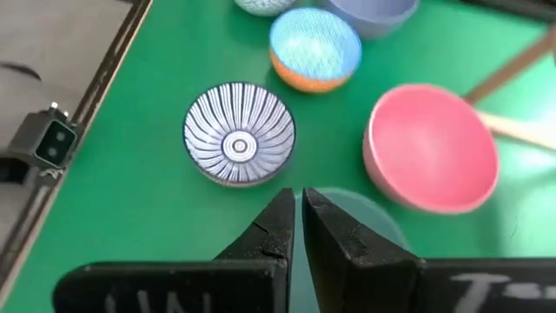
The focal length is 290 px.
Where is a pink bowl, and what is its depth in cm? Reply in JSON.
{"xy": [431, 156], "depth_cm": 36.2}
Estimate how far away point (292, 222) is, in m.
0.079
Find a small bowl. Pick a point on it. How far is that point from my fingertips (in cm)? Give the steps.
Where the fingertips would meet: at (304, 206), depth ≈ 10.9 cm
Small bowl: at (238, 122), depth ≈ 34.3 cm
Forward = object depth − fingertip depth = 34.3 − 10.9 = 23.4 cm
Right of the fingertips ≈ -5.6 cm
Down from the fingertips ≈ -6.1 cm
Total distance = √(forward² + right² + down²) = √(23.4² + (-5.6)² + (-6.1)²) = 24.8 cm
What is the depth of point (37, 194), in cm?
29.5
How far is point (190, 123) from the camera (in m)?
0.295
